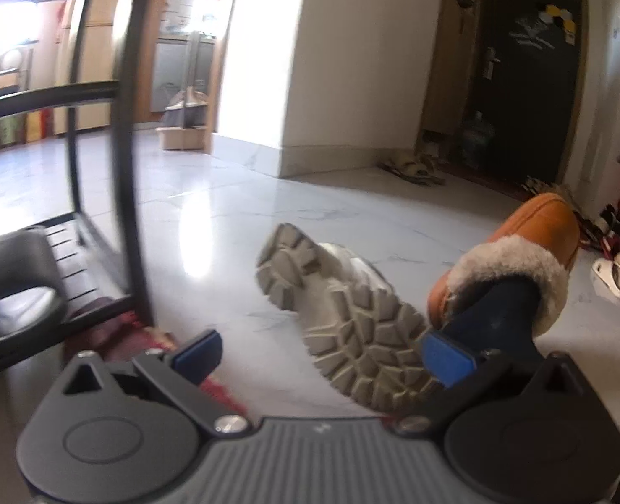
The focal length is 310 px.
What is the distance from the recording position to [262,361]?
0.30 metres

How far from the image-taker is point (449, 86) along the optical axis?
1703mm

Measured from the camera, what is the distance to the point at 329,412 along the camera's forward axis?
0.823 feet

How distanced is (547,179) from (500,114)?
0.62 meters

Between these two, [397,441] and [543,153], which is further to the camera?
[543,153]

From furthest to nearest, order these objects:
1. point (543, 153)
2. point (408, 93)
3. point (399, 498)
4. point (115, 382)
point (543, 153), point (408, 93), point (115, 382), point (399, 498)

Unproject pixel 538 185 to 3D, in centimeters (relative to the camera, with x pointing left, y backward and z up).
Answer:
(-153.4, -164.4, 46.2)

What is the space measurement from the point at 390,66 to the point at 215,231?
3.554ft

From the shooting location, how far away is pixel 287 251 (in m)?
0.35

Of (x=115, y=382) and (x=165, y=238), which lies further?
(x=165, y=238)

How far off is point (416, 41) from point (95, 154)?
1.59 meters

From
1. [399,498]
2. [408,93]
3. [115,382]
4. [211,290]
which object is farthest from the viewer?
[408,93]

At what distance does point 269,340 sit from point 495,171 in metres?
2.37

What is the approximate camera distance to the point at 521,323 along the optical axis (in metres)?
0.24

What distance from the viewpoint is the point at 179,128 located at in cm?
114.8

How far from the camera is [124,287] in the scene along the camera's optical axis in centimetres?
27.1

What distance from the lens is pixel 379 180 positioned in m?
1.09

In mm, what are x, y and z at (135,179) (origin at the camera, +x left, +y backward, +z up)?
(147, -227, 61)

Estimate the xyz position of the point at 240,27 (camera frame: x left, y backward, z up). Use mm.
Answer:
(249, -856, 783)

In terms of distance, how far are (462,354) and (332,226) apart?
0.55 m

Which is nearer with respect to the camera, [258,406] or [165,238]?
[258,406]

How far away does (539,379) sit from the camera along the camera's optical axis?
65 millimetres

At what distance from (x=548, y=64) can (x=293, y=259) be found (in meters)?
2.68
